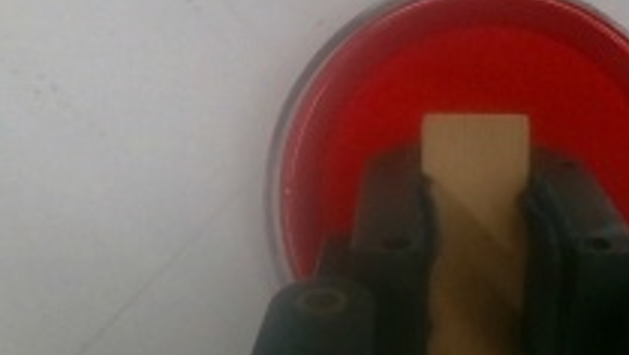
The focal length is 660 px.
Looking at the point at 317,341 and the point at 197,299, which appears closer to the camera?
the point at 317,341

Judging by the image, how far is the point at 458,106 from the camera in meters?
0.117

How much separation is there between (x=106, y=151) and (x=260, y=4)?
1.59 inches

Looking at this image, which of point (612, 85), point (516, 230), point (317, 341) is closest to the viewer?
point (317, 341)

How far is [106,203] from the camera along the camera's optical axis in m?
0.129

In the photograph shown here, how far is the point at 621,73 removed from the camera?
11.4cm

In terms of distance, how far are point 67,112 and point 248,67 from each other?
0.113ft

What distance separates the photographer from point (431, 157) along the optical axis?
0.304 ft

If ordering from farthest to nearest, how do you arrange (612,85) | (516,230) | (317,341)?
(612,85), (516,230), (317,341)

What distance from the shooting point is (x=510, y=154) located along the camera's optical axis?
3.56 inches

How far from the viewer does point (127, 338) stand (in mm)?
127

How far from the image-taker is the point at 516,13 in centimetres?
11.6

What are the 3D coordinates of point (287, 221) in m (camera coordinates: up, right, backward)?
(-0.008, -0.004, -0.115)

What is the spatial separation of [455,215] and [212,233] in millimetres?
54

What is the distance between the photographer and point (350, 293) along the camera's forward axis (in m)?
0.074

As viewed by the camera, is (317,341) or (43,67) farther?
(43,67)

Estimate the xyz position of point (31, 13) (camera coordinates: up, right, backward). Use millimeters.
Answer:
(31, -52, -132)

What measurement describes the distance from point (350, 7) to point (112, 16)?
0.045m

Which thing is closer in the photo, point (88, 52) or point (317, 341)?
point (317, 341)

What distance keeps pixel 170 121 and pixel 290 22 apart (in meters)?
0.030

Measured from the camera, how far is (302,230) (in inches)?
4.52

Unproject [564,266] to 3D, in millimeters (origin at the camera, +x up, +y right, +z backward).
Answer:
(-10, 29, -73)

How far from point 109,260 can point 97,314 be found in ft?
0.033
